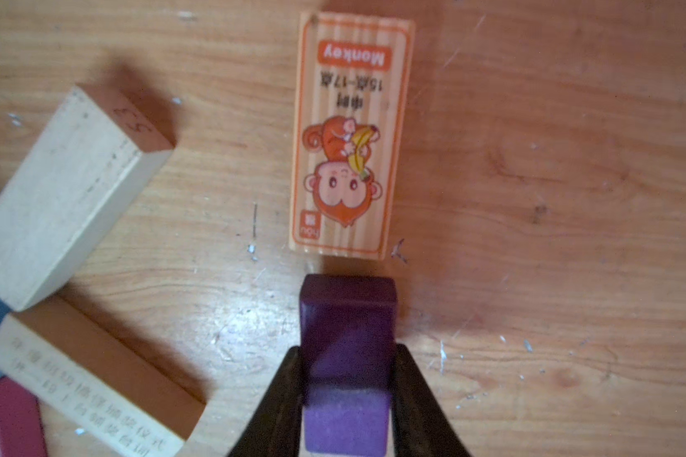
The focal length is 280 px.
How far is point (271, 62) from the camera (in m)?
0.085
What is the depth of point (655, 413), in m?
0.104
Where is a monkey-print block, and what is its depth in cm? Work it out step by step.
Location: (355, 50)
Edge pixels: (294, 130), (399, 140)
Apparent size = sqrt((399 - 294)^2 + (140 - 130)^2) = 105 px
Physical size: about 2.8 cm
Depth = focal length * physical size / apparent size = 280 * 2.8 / 105 = 7.5 cm
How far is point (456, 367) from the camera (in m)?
0.105
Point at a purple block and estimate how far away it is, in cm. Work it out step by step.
Location: (346, 307)
Edge pixels: (302, 363), (391, 367)
Apparent size = sqrt((391 - 302)^2 + (367 - 363)^2) = 89 px
Physical size: about 2.8 cm
Depth = focal length * physical size / apparent size = 280 * 2.8 / 89 = 8.8 cm
